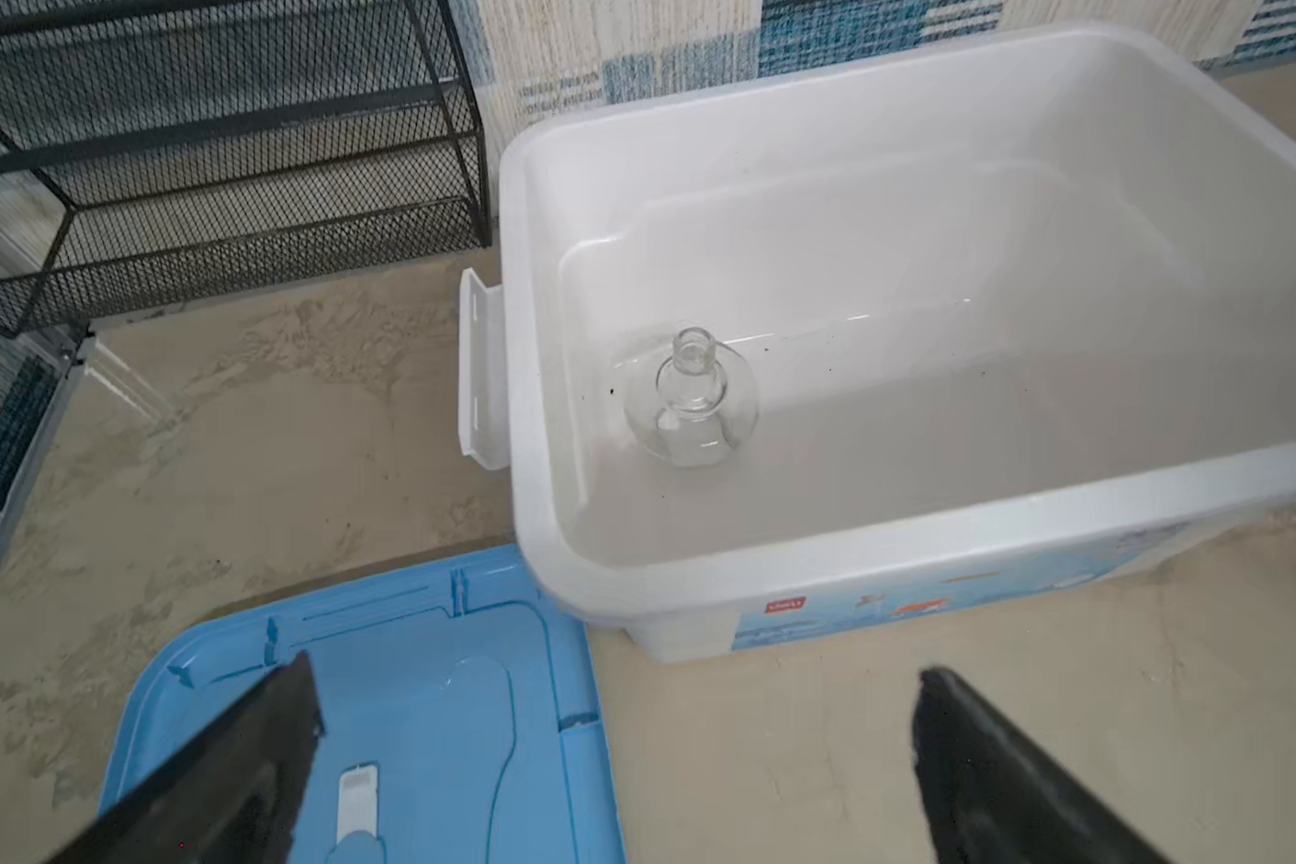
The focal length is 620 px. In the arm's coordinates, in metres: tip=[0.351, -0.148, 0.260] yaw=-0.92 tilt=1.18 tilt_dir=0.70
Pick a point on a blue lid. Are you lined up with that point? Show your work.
Blue lid: pixel (433, 726)
Where the gripper would land, going straight down: (660, 850)
Error right in the picture ≈ -0.111 m
Error up in the picture ≈ 0.048 m
Picture right, in the arm's axes = (cos(yaw), sin(yaw)) = (cos(-0.92), sin(-0.92)) = (0.606, -0.796)
Picture up, in the arm's axes = (-sin(yaw), cos(yaw)) = (0.796, 0.606)
Move = error right * picture right + error up * picture up = -0.111 * (0.606, -0.796) + 0.048 * (0.796, 0.606) = (-0.029, 0.117) m
Goal = tip + move = (0.351, -0.148) + (-0.029, 0.117) = (0.322, -0.031) m
Distance to move = sqrt((-0.029)^2 + 0.117^2) = 0.121 m
Lined up (within 0.02 m)? 0.121 >= 0.02, so no
